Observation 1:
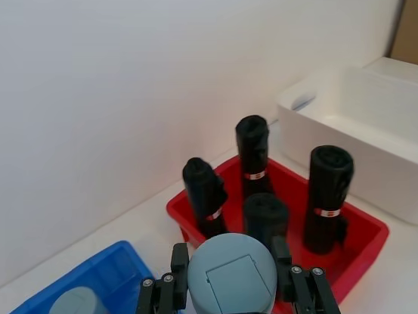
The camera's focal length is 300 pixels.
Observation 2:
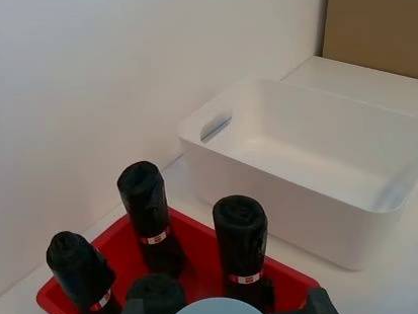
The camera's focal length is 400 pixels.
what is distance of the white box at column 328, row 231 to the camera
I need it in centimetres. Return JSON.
{"estimate_cm": 44.9}

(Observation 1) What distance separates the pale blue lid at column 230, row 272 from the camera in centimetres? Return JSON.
{"estimate_cm": 16.7}

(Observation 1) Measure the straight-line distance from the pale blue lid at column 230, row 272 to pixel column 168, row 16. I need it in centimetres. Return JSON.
{"estimate_cm": 35.7}

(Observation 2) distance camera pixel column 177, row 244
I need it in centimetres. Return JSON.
{"estimate_cm": 46.1}

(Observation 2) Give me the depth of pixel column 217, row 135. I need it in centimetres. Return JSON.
{"estimate_cm": 62.4}

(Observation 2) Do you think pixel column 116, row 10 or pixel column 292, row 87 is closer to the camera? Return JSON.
{"estimate": "pixel column 116, row 10"}

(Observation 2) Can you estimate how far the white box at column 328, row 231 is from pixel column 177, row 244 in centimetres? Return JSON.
{"estimate_cm": 17.3}

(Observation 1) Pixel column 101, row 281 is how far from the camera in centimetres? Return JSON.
{"estimate_cm": 38.5}

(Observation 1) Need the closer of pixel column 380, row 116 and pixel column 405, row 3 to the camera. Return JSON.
{"estimate": "pixel column 380, row 116"}

